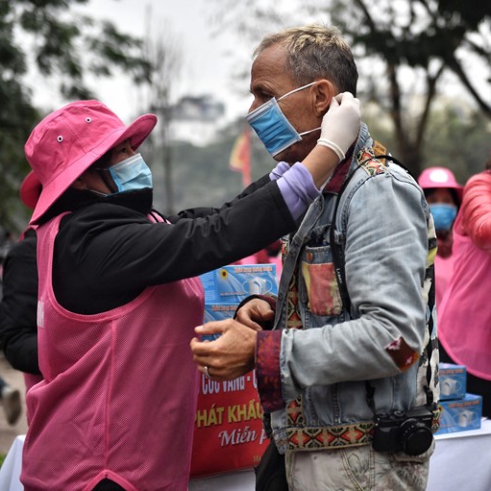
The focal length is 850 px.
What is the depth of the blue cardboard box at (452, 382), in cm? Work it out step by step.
Edges: (452, 363), (452, 400)
Actual size ≈ 16.3 cm
Apparent size = 400 − 363 = 37 px
Distance from the camera = focal length × actual size ÷ apparent size = 850 × 16.3 ÷ 37 = 374.5 cm
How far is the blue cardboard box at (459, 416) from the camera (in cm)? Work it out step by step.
Edges: (439, 413), (481, 413)
Actual size ≈ 19.0 cm
Apparent size = 481 − 439 = 42 px
Distance from the camera = focal length × actual size ÷ apparent size = 850 × 19.0 ÷ 42 = 384.5 cm
